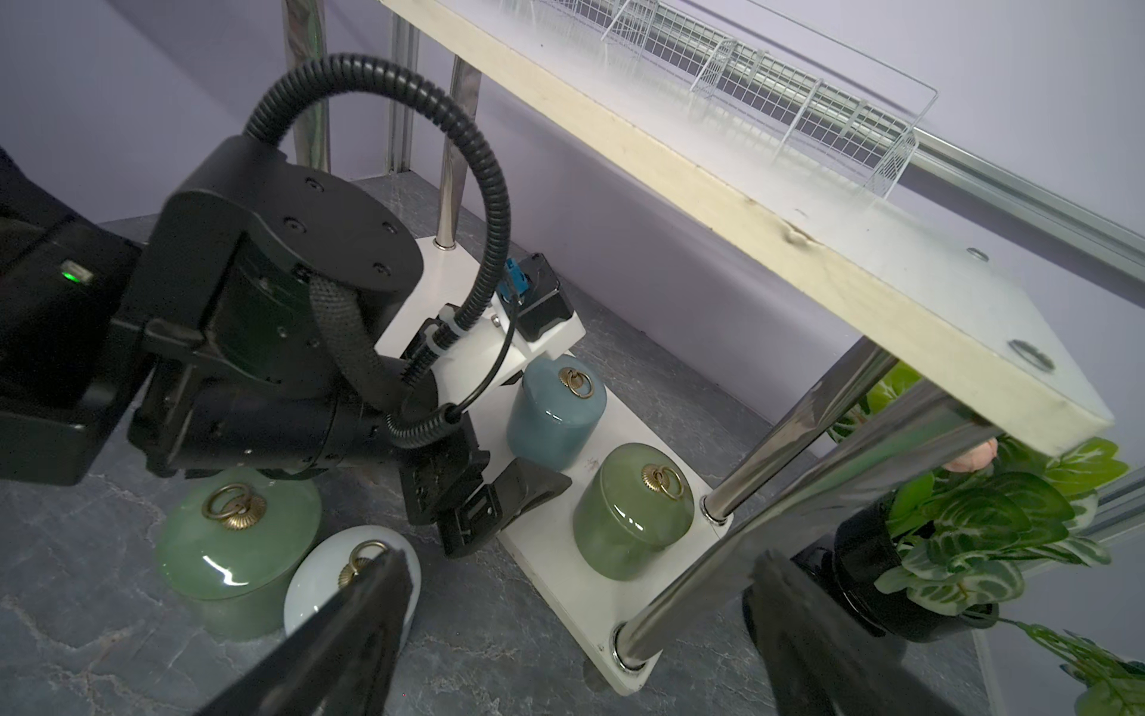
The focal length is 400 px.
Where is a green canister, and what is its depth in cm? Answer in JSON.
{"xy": [634, 513], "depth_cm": 28.3}
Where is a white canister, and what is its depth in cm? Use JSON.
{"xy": [312, 590], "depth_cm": 23.7}
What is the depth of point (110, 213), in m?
0.495
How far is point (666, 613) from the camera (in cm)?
24.7
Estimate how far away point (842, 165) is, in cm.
47.4
